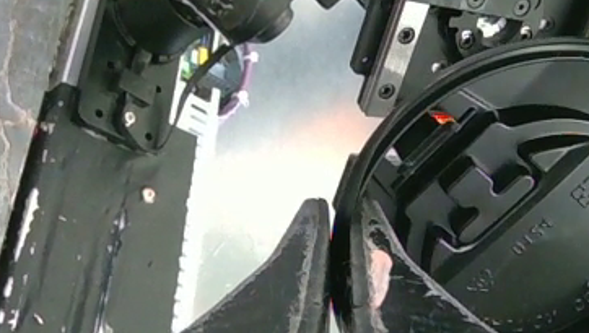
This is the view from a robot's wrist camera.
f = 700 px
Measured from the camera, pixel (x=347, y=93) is 714mm away.
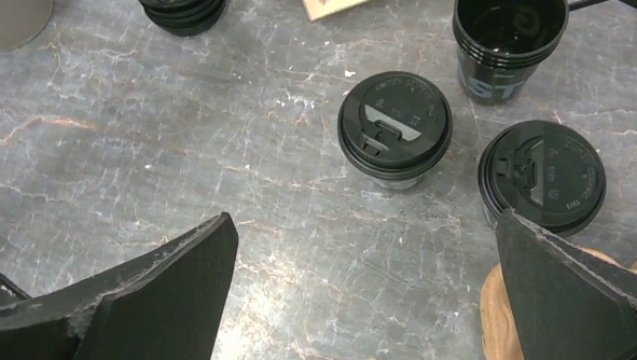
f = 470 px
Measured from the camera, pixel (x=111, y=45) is 558mm away.
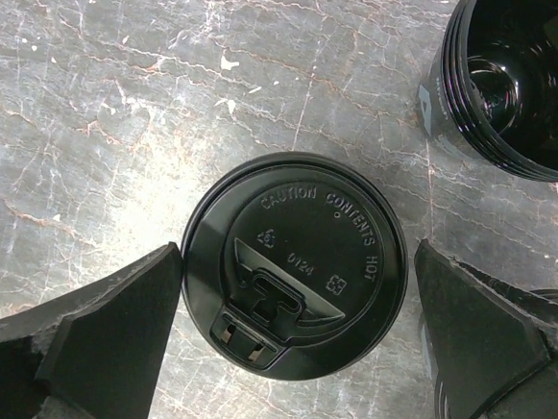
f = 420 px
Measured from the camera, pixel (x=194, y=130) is 255mm away.
